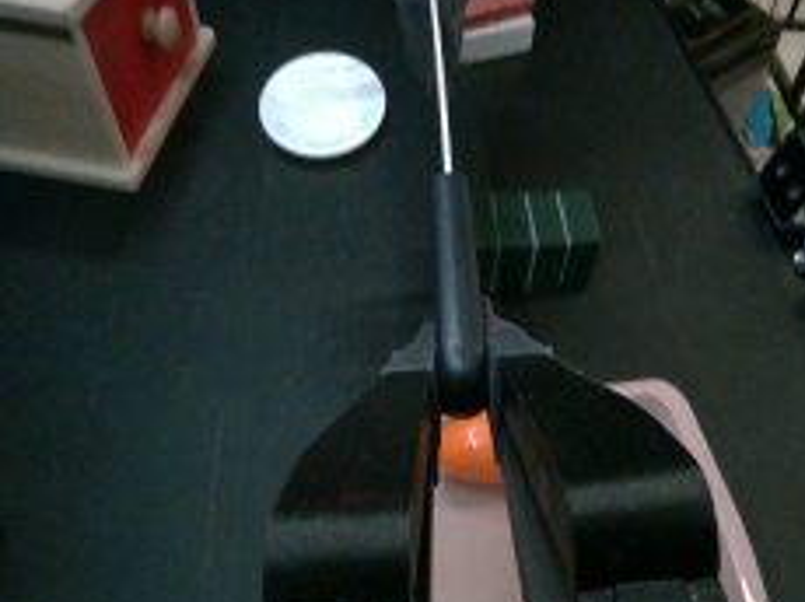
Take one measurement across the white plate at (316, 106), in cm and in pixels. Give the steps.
True size ≈ 9.6 cm
Opposite edges: (260, 105), (383, 105)
Apparent size = 383 − 260 = 123 px
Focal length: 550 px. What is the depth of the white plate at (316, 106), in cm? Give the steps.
Distance from the camera = focal length × true size ÷ apparent size = 550 × 9.6 ÷ 123 = 42.9 cm
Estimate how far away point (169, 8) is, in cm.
38.5
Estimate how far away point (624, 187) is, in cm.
42.0
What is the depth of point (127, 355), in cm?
31.8
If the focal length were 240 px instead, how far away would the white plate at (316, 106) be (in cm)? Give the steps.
Distance from the camera = focal length × true size ÷ apparent size = 240 × 9.6 ÷ 123 = 18.7 cm
